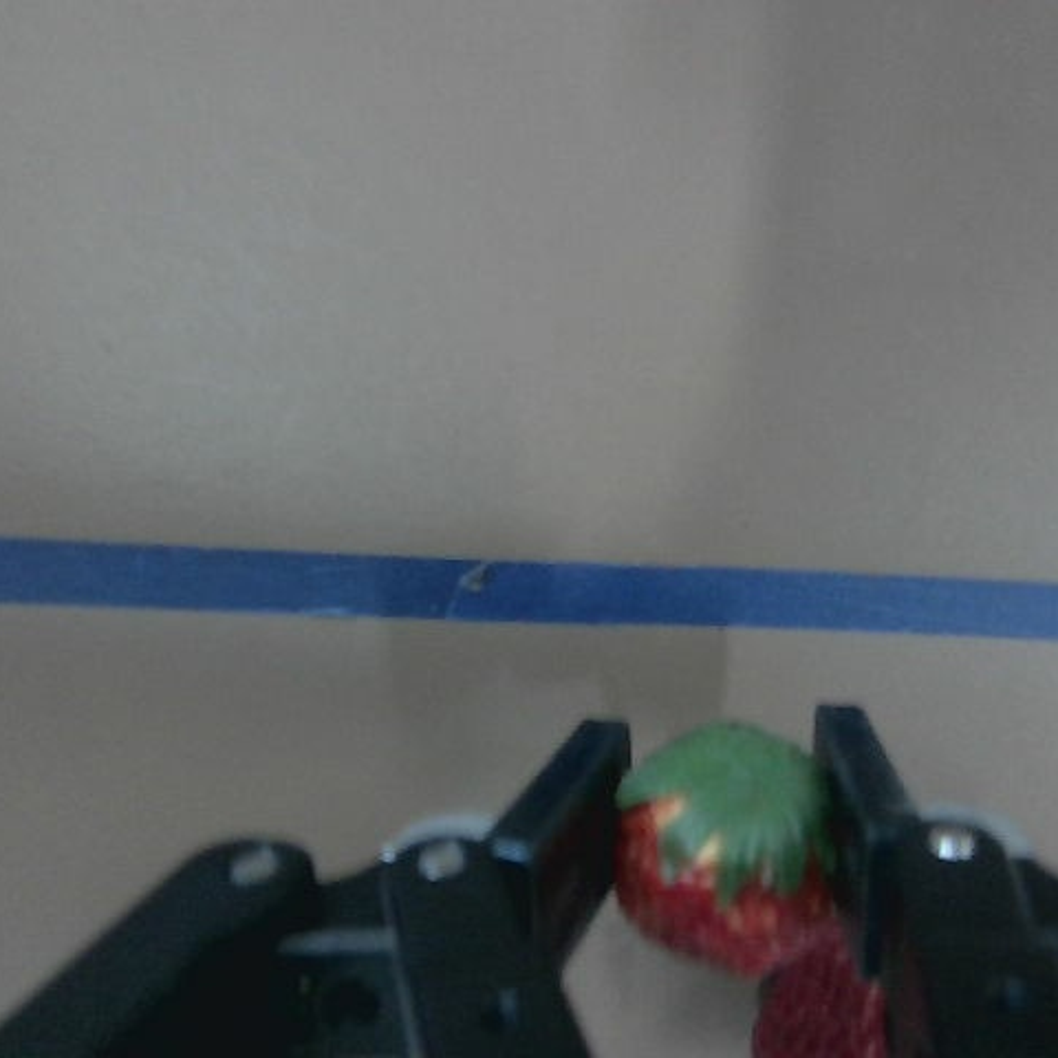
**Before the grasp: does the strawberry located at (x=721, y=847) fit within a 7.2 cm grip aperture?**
yes

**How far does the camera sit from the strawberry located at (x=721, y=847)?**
138 mm

